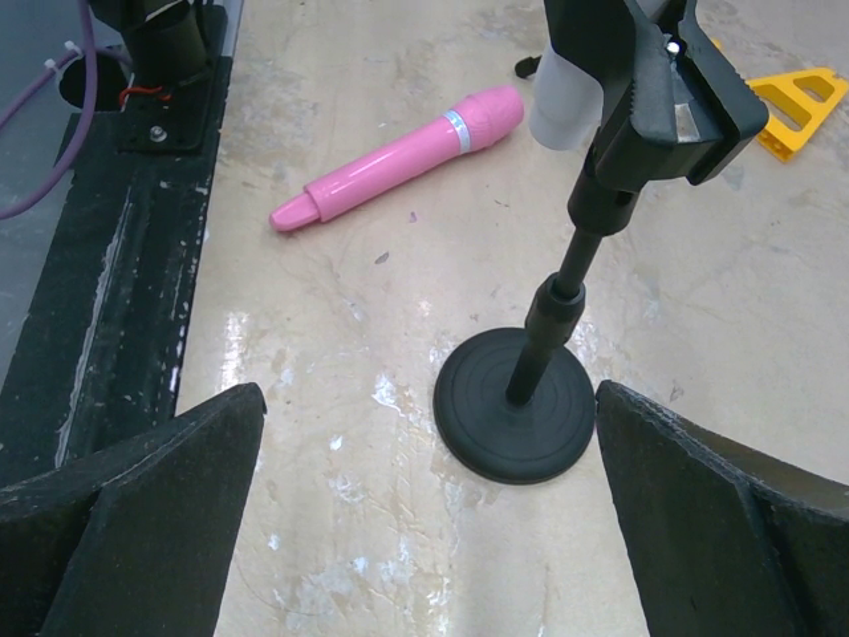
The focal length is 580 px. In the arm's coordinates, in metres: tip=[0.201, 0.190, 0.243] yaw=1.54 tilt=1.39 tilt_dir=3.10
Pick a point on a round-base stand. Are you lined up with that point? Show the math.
Round-base stand: pixel (518, 443)
Going straight down, the gripper lands at: (408, 581)
Offset right in the picture ≈ 0.068 m
Offset up in the picture ≈ 0.079 m
Picture right, in the arm's axes = (cos(yaw), sin(yaw)) = (cos(1.54), sin(1.54)) = (0.031, 1.000)
Picture up, in the arm's axes = (-sin(yaw), cos(yaw)) = (-1.000, 0.031)
Move = offset right × picture right + offset up × picture up = 0.068 × (0.031, 1.000) + 0.079 × (-1.000, 0.031) = (-0.077, 0.070) m
Goal = tip + move = (0.201, 0.190) + (-0.077, 0.070) = (0.124, 0.260) m
Length of the move = √((-0.077)² + 0.070²) = 0.104 m
Lined up (within 0.02 m)? 0.104 ≥ 0.02, so no
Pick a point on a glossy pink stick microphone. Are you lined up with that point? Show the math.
Glossy pink stick microphone: pixel (486, 113)
Going straight down, the gripper lands at: (408, 581)
Offset right in the picture ≈ 0.055 m
Offset up in the picture ≈ 0.350 m
Picture right, in the arm's axes = (cos(yaw), sin(yaw)) = (cos(1.54), sin(1.54)) = (0.031, 1.000)
Picture up, in the arm's axes = (-sin(yaw), cos(yaw)) = (-1.000, 0.031)
Move = offset right × picture right + offset up × picture up = 0.055 × (0.031, 1.000) + 0.350 × (-1.000, 0.031) = (-0.348, 0.066) m
Goal = tip + move = (0.201, 0.190) + (-0.348, 0.066) = (-0.147, 0.256) m
Length of the move = √((-0.348)² + 0.066²) = 0.354 m
Lined up (within 0.02 m)? 0.354 ≥ 0.02, so no
